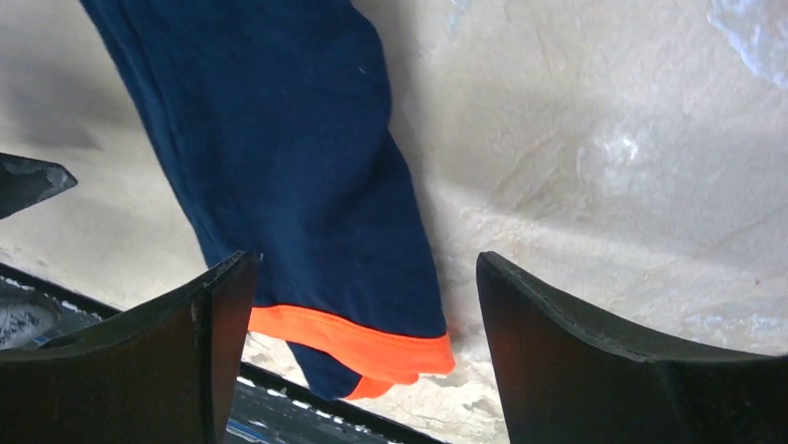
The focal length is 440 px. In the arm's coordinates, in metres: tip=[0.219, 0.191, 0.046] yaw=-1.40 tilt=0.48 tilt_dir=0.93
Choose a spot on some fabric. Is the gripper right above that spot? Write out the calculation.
Fabric: pixel (245, 48)
Going straight down, the gripper lands at: (386, 226)
Error right in the picture ≈ -0.041 m
Error up in the picture ≈ 0.066 m
Picture right, in the arm's axes = (cos(yaw), sin(yaw)) = (cos(-1.40), sin(-1.40)) = (0.170, -0.985)
Picture up, in the arm's axes = (-sin(yaw), cos(yaw)) = (0.985, 0.170)
Move = error right × picture right + error up × picture up = -0.041 × (0.170, -0.985) + 0.066 × (0.985, 0.170) = (0.058, 0.052) m
Goal = tip + move = (0.219, 0.191) + (0.058, 0.052) = (0.277, 0.243) m
Length of the move = √(0.058² + 0.052²) = 0.078 m
Lined up (within 0.02 m)? 0.078 ≥ 0.02, so no
